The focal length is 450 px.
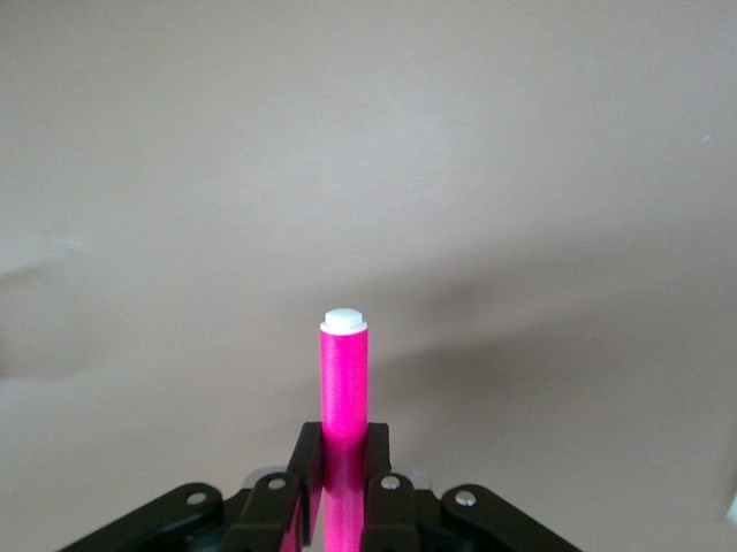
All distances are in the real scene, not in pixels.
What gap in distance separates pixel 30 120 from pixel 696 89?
454mm

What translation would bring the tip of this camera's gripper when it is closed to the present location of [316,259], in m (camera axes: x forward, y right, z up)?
(0.154, -0.029, 0.078)

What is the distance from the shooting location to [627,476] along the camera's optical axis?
0.32 meters

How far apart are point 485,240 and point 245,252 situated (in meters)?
0.17

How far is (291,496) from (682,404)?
31.1 centimetres

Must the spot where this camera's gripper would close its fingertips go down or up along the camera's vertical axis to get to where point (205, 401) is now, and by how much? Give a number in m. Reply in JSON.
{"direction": "down", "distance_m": 0.031}

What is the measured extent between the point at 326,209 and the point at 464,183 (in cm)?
9.6

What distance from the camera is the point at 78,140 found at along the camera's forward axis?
12.61 inches

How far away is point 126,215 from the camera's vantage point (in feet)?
1.07

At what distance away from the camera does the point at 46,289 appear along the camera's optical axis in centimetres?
34.1

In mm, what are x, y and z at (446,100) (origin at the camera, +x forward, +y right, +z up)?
(293, 49, 119)

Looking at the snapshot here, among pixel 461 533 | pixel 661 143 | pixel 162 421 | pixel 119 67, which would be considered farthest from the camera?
pixel 162 421

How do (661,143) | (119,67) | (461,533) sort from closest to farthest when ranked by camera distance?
(461,533) < (661,143) < (119,67)

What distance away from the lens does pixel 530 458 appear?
0.33 meters

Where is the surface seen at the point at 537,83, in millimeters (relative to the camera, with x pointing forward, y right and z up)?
(287, 107, 128)

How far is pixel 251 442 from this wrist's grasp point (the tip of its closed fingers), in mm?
209

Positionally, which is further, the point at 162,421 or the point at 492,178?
the point at 162,421

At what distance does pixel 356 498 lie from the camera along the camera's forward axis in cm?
14.8

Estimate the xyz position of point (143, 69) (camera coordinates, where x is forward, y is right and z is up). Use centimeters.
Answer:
(30.8, -15.9, 14.7)

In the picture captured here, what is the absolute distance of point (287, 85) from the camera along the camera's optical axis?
30.1 cm

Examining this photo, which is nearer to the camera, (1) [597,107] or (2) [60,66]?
(1) [597,107]

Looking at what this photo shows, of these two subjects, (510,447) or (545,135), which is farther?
(510,447)

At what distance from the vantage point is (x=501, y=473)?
0.33 meters

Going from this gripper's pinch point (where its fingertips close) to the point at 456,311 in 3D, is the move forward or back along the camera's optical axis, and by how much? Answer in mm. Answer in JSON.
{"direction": "forward", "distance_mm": 151}

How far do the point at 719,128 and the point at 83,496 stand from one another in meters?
0.54

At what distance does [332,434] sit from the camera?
0.475 feet

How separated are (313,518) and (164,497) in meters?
0.05
